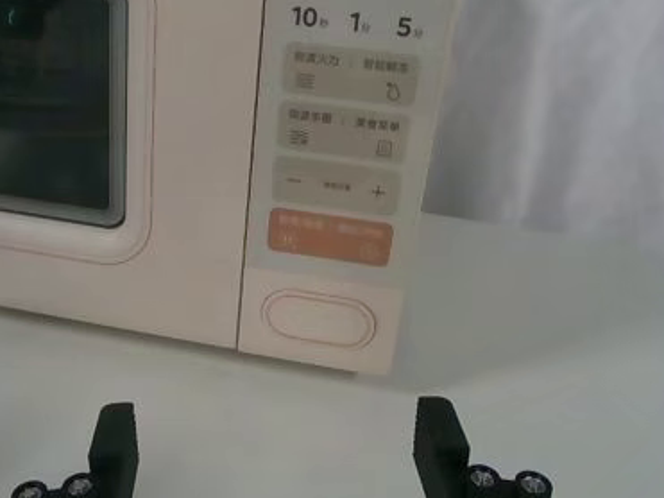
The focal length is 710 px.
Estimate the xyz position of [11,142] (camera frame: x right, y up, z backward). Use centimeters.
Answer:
(-16.4, 5.4, -34.2)

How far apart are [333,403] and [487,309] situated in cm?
15.4

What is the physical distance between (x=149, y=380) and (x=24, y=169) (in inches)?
5.05

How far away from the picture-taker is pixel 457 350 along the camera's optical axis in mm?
438

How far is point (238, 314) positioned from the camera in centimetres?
36.8

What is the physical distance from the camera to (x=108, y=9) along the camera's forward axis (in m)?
0.306

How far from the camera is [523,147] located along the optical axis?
67.0 cm

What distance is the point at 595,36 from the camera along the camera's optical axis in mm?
620

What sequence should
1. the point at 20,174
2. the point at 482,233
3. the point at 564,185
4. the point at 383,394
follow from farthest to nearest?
the point at 564,185, the point at 482,233, the point at 383,394, the point at 20,174

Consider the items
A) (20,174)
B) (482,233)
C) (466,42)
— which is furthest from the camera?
(466,42)

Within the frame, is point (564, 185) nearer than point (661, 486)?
No

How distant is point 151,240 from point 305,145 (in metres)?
0.096

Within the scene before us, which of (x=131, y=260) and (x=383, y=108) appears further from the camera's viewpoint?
(x=131, y=260)

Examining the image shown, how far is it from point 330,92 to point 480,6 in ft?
1.191

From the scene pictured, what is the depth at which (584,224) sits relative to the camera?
2.278 feet

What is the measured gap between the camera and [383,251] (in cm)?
34.5

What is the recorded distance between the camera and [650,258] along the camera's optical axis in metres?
0.589

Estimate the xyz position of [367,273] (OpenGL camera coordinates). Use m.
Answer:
(0.017, -0.011, -0.351)

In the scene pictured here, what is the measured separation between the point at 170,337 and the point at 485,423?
6.89 inches

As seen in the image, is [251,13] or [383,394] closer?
[251,13]

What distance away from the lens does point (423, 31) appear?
0.977 ft

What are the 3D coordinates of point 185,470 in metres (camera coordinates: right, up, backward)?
(-0.066, -0.099, -0.319)

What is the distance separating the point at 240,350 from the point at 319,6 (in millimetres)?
183
